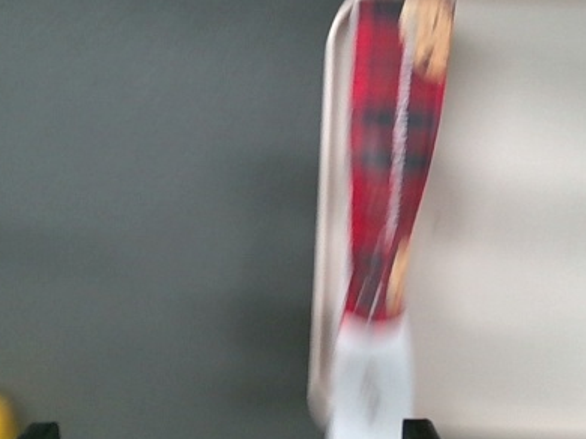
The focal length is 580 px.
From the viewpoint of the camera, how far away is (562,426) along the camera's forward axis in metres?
0.347

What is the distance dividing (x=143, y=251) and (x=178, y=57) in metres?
0.110

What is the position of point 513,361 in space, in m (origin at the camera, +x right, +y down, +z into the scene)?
(0.127, 0.082, 0.339)

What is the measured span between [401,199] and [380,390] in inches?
3.61

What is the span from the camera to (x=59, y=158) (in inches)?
12.74

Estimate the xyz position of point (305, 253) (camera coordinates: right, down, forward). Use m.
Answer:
(0.007, 0.019, 0.331)

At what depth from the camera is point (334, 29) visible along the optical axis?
307 millimetres

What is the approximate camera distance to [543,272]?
12.99 inches

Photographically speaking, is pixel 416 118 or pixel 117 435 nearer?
pixel 416 118

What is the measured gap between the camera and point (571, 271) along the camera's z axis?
330 mm

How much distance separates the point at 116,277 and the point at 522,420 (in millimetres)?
254

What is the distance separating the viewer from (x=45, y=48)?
313 millimetres

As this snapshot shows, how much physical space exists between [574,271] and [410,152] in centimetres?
13.4

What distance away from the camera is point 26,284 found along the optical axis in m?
0.337

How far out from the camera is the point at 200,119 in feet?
1.045

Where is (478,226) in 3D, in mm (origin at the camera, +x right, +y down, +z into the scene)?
(102, 4, 324)

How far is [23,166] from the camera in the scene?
324 mm

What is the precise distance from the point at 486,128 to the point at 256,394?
0.201m

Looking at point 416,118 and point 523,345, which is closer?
point 416,118

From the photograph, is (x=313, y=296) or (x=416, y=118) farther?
(x=313, y=296)

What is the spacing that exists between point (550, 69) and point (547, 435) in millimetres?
211
